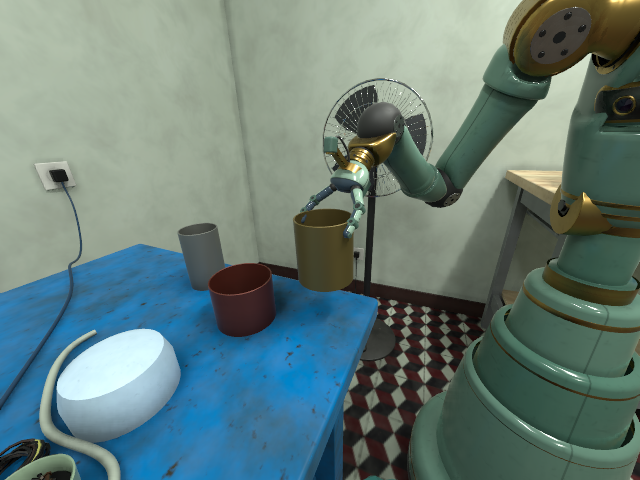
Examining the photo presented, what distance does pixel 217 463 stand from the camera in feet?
0.705

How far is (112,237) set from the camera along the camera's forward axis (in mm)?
1015

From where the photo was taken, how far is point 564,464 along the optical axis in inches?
17.76

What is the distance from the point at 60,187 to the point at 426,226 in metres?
1.591

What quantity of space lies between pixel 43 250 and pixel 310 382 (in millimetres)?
1071

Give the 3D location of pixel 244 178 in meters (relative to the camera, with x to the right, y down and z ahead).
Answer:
(-0.520, -0.424, 1.717)

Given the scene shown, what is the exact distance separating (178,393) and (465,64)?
58.34 inches

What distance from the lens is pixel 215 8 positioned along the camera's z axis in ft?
4.378

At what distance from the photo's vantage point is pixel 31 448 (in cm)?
21.8

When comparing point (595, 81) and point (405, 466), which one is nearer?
point (595, 81)

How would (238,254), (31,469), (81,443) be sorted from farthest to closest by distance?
1. (238,254)
2. (81,443)
3. (31,469)

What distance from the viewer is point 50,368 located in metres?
0.310

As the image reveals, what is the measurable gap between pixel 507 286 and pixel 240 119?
1.869 metres

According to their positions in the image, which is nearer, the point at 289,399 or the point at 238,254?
the point at 289,399

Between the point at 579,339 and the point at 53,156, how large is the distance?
1.459 meters

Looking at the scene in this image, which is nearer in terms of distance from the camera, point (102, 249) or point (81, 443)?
point (81, 443)

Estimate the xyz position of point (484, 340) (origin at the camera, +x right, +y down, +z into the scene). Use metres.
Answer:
(0.393, 0.240, 0.596)

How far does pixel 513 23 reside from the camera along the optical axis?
0.343 m

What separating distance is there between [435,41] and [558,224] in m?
1.082

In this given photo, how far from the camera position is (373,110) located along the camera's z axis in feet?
1.125

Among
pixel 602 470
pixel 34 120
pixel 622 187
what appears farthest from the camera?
pixel 34 120

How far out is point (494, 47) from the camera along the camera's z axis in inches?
41.03

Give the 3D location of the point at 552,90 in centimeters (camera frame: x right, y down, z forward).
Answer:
(95.6, -61.5, 102.4)
